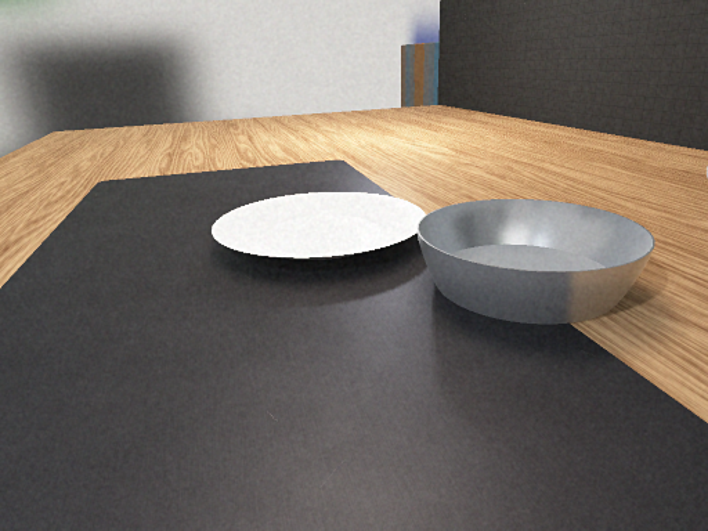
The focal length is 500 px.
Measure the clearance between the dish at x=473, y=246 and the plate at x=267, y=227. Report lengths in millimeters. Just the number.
21
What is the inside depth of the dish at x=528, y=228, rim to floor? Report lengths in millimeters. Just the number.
34
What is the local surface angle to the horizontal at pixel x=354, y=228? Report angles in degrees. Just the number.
0
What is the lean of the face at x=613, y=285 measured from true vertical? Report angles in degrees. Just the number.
17
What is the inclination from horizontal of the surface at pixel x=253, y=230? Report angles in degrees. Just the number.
22
